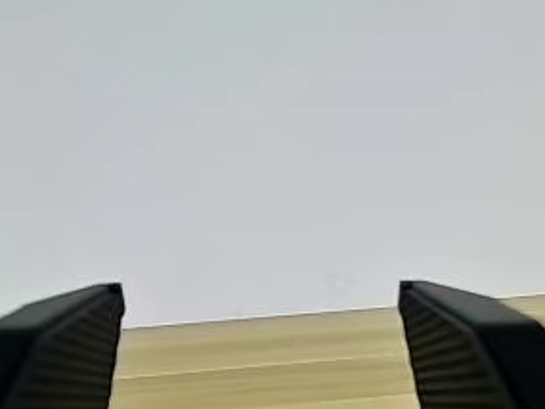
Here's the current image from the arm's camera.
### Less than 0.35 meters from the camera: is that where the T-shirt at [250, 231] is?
The camera can't see the T-shirt from here.

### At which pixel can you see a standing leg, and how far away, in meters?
I can't find the standing leg in this picture.

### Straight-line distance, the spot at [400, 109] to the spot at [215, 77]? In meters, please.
Around 0.186 meters.

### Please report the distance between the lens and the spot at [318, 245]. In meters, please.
I'd say 0.605 meters.

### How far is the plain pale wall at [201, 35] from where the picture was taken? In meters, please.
Around 0.565 meters.

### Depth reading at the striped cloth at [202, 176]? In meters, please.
I can't answer that: there isn't a striped cloth in the photo.

